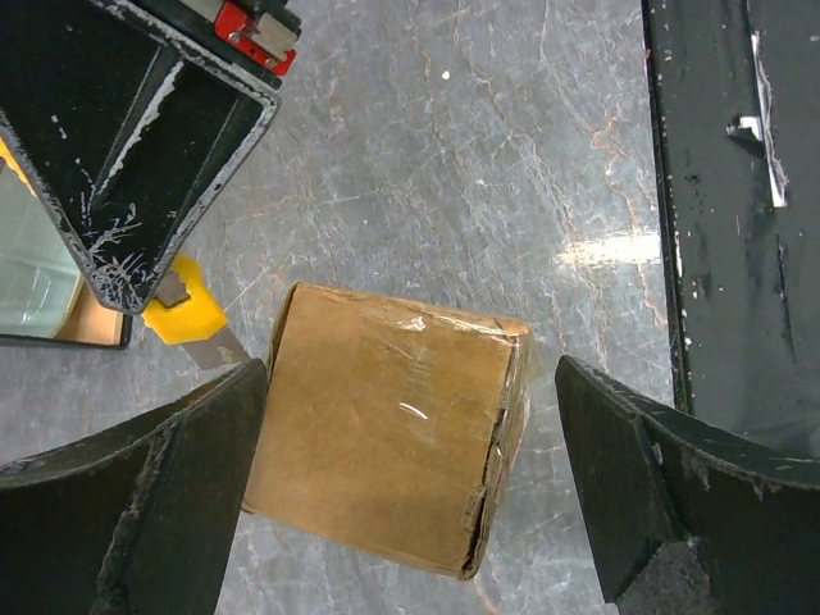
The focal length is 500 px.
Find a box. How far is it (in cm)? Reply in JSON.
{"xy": [393, 423], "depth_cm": 13.7}
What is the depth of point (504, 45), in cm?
39.8
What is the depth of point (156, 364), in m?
0.444
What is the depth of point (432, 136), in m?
0.403
